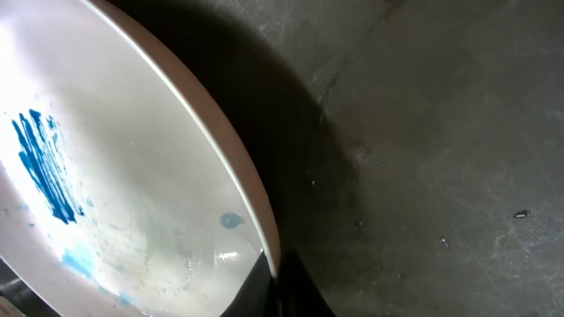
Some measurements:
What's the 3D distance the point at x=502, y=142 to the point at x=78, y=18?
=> 12.5 centimetres
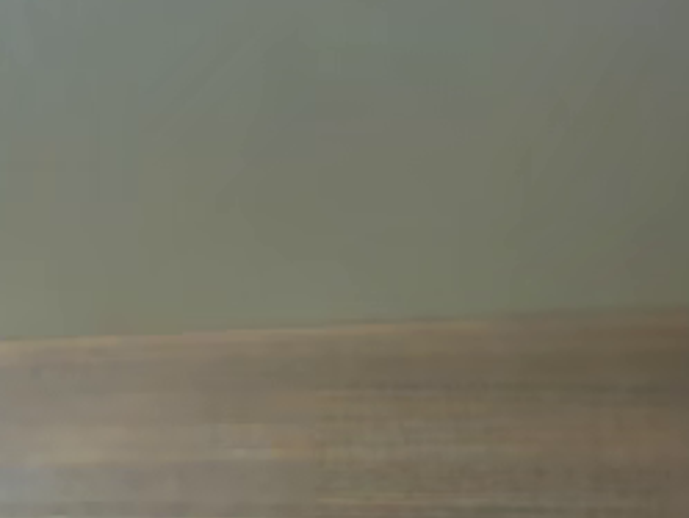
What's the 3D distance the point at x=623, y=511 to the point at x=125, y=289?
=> 39.1 centimetres
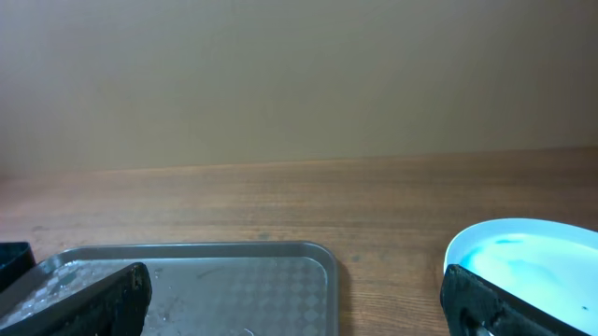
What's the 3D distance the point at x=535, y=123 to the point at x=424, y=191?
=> 26.4 centimetres
